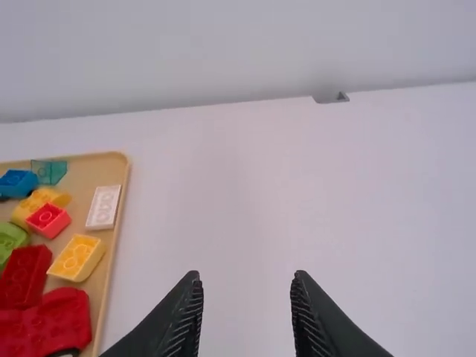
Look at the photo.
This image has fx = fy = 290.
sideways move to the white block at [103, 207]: Left: 7.0 inches
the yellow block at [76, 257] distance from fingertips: 10.7 inches
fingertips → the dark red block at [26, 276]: 11.5 inches
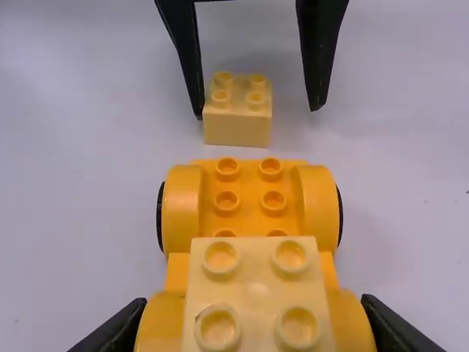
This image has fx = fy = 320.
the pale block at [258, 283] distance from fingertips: 1.1 inches
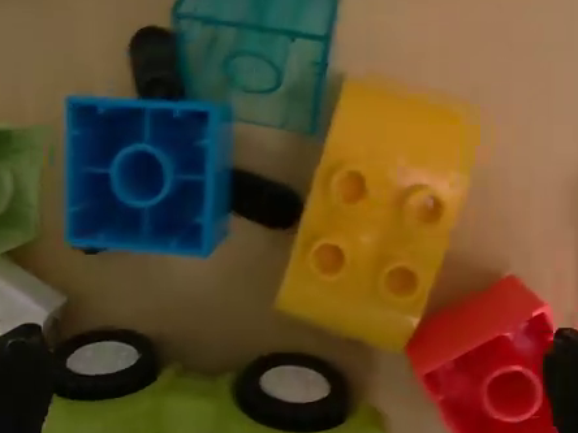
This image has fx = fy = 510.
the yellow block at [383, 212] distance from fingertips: 1.4 inches
